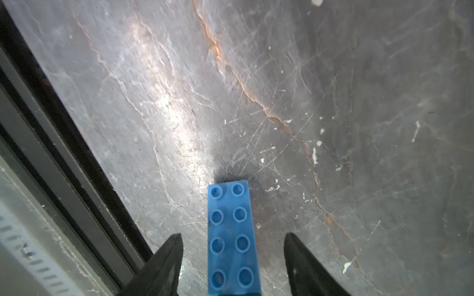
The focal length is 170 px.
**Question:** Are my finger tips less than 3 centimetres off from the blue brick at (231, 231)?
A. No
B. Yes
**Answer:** B

